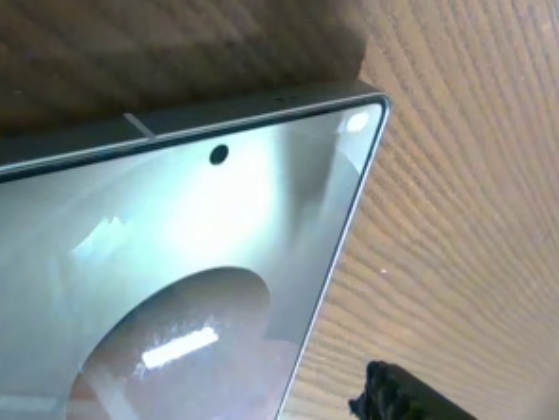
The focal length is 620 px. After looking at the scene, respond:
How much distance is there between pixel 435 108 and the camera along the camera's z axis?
0.499 feet

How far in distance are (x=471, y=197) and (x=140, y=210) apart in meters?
0.131

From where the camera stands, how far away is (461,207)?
196mm

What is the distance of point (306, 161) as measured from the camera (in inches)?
4.26

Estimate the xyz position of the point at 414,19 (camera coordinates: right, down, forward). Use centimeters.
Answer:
(2.6, -3.8, 12.6)

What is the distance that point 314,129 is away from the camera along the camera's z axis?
10.5 centimetres

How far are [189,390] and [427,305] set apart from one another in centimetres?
11.8

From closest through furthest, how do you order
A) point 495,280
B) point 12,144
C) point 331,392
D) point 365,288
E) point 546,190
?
point 12,144
point 365,288
point 331,392
point 546,190
point 495,280

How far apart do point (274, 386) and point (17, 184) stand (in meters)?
0.098

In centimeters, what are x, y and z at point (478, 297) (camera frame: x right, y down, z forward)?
(7.4, 3.3, 25.6)

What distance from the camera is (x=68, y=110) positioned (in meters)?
0.081

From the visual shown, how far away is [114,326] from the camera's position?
9.8 centimetres

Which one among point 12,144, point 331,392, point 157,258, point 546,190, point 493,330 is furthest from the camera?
point 493,330

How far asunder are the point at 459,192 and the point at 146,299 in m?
0.116

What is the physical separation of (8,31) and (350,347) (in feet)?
0.501

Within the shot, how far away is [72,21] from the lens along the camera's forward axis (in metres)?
0.074

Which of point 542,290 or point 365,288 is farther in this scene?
point 542,290

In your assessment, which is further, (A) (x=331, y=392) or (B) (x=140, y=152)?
(A) (x=331, y=392)

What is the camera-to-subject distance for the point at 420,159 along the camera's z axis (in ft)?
0.525

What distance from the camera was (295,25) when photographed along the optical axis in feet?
0.340

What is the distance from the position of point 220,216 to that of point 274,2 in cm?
3.5

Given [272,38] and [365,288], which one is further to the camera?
[365,288]

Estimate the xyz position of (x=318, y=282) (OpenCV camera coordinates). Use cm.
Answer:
(0.7, 1.5, 13.6)
